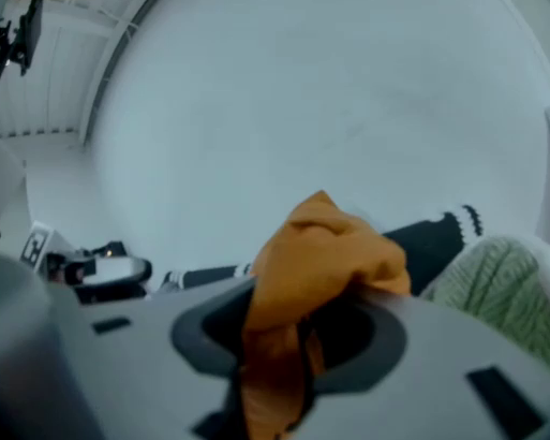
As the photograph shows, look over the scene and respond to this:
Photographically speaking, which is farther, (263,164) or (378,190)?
(263,164)

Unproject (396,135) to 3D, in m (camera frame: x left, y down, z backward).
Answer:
(-0.313, -0.211, -0.316)

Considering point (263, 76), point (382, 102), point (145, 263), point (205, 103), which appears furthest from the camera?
point (205, 103)

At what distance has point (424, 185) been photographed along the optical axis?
1.056ft

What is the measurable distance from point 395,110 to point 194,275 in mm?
1054

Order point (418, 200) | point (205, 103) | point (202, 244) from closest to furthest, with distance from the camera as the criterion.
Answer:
point (418, 200) → point (205, 103) → point (202, 244)

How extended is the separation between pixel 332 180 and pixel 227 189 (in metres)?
0.381

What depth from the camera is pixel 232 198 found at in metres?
0.597

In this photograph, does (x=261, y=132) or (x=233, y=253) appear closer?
(x=261, y=132)

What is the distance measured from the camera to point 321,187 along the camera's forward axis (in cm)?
44.5

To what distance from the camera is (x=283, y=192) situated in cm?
50.2

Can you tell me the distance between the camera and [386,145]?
335mm

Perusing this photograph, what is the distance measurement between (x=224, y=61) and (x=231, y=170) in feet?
1.400

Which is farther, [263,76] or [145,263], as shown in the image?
[263,76]

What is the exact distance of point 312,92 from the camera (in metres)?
0.365

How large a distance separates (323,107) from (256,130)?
0.220 meters

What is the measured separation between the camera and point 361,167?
38.1 centimetres

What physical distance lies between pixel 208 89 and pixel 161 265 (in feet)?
3.820

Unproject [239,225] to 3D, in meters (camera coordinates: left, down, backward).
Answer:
(0.136, 0.024, -0.620)

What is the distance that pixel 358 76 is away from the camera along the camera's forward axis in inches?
11.77

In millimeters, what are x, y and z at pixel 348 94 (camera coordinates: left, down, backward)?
(-196, -331, -329)

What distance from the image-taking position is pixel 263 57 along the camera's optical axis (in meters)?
0.375

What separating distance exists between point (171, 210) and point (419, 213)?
3.494 ft
